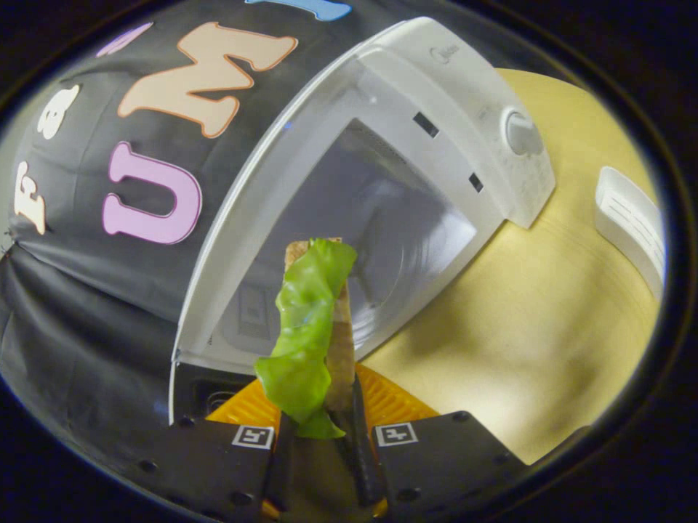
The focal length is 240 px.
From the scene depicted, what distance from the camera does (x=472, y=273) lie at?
9.97 inches

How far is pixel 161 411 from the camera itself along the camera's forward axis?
0.45m

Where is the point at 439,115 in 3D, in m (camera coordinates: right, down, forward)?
(0.067, -0.112, 0.120)

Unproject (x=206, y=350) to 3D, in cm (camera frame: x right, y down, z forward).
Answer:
(-14.3, 10.4, 18.8)

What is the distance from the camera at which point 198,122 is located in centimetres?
33.6

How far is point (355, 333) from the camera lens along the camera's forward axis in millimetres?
292

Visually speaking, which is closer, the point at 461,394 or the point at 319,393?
the point at 319,393

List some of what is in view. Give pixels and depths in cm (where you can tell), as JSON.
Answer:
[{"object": "food", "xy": [313, 327], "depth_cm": 10.1}, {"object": "control dial", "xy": [520, 131]}]

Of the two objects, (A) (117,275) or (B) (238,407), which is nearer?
(B) (238,407)

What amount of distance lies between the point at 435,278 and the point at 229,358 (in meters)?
0.25

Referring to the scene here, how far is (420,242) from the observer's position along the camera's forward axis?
272mm

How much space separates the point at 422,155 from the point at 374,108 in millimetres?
55

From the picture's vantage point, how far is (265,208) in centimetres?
12.3

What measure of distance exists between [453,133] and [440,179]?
48mm

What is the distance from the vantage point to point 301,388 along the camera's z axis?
0.08 meters

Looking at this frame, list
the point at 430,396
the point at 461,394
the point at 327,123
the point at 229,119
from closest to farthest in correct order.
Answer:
the point at 327,123, the point at 461,394, the point at 430,396, the point at 229,119

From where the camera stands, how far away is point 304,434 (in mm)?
74

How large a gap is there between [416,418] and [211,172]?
0.59m
